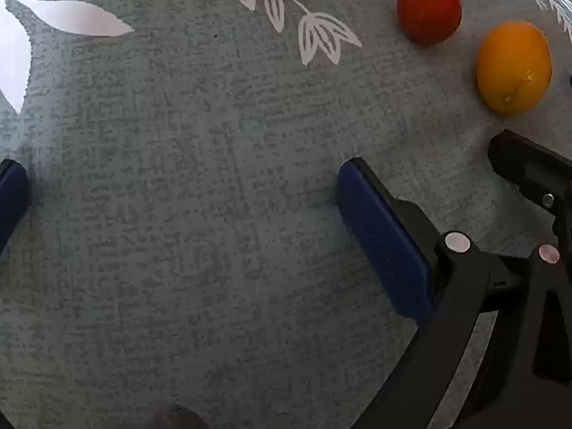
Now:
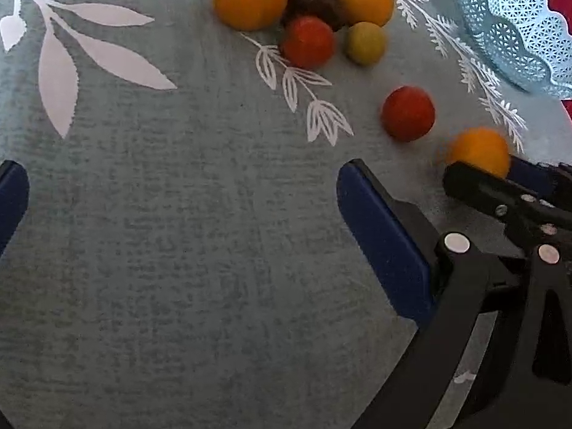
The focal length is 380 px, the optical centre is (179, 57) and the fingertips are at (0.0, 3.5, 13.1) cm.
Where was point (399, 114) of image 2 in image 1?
[416, 14]
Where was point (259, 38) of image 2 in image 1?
out of view
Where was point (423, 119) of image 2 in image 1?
[448, 16]
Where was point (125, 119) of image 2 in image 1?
[79, 77]
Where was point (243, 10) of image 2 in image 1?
out of view
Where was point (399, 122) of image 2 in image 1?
[418, 23]
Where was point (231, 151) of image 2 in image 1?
[204, 92]
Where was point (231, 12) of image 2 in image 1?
out of view
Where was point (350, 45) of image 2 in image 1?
out of view
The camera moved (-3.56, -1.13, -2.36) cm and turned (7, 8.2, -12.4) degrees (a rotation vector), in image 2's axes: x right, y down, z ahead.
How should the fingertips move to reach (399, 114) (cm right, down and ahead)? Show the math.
Match in image 1: (416, 14)
Lens distortion: large, but it has little effect on this depth
With the camera's turn undone = (416, 14) rotated by (-7, -8.2, 12.4) degrees = (345, 104)
Shift in x = 345 - 399 = -54 px
Pixels from centre = 345 - 179 = 166 px
Depth = (focal length * move right - pixels from centre * move ahead) / shift = (380 * (-3.56) - 166 * (-2.36)) / (-54) = (-1352.8 - (-391.76)) / (-54) = -961.04 / (-54) = 17.8 cm
Right of the camera ≈ 11.8 cm
Down from the camera ≈ 3.0 cm
Offset = (right, down, depth) - fingertips = (11.8, 3.0, 17.8) - (0.0, 3.5, 13.1) = (11.8, -0.5, 4.7) cm
Would the fingertips close on that exact spot? no
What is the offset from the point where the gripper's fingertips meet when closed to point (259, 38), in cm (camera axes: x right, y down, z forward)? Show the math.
Match in image 1: out of view, so can't triangulate
Depth by eye ≈ 20.1 cm
Right of the camera = (x - centre x) * depth / focal length = (259 - 179) * 20.1 / 380 = 4.2 cm
Down from the camera = (y - centre y) * depth / focal length = (38 - 57) * 20.1 / 380 = -1.0 cm
Offset = (right, down, depth) - fingertips = (4.2, -1.0, 20.1) - (0.0, 3.5, 13.1) = (4.2, -4.5, 7.0) cm
Would the fingertips close on that exact spot? no
